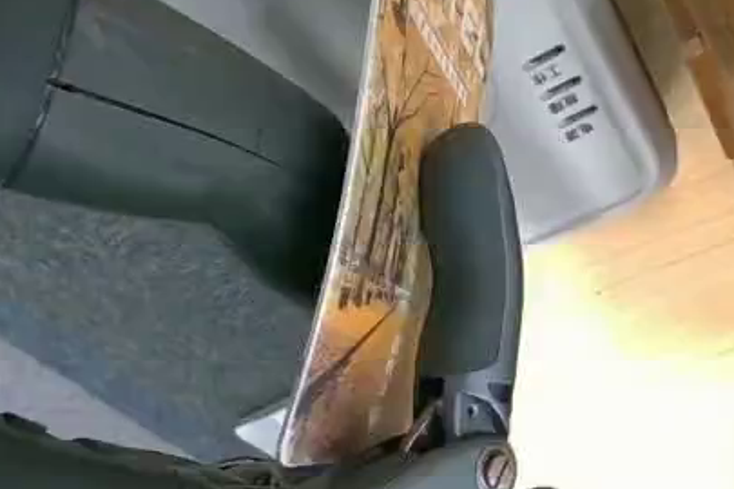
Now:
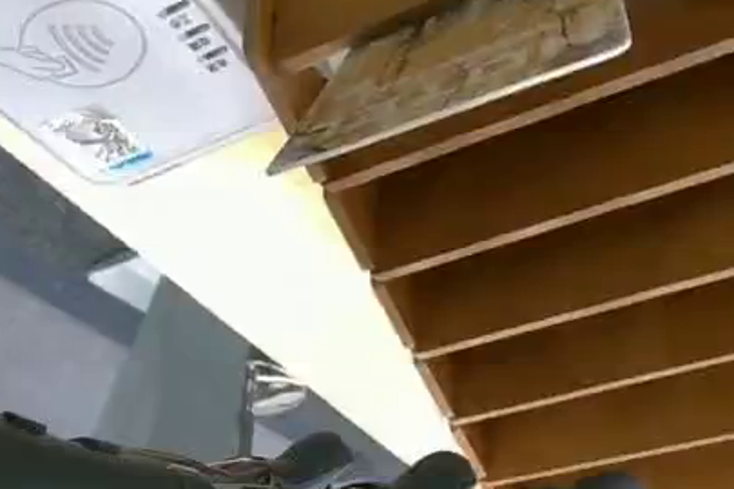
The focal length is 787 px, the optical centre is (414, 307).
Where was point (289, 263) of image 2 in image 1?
[560, 396]
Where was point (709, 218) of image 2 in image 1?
out of view
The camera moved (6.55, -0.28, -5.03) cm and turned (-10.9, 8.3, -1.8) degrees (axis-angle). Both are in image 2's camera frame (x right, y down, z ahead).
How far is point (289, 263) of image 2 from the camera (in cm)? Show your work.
Match in image 1: (560, 396)
Lens distortion: small
Corrected for the turn = (560, 396) rotated by (10.9, -8.3, 1.8) degrees = (443, 248)
Shift in x = 443 - 289 = 154 px
Pixels from centre = 443 - 414 = 29 px
Depth = (focal length × move right - pixels from centre × move ahead) / shift = (787 × 6.55 - 29 × (-5.03)) / 154 = (5154.85 - (-145.87)) / 154 = 5300.72 / 154 = 34.4 cm
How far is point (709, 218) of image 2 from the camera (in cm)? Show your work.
Match in image 1: out of view, so can't triangulate
Estimated depth ≈ 18.7 cm
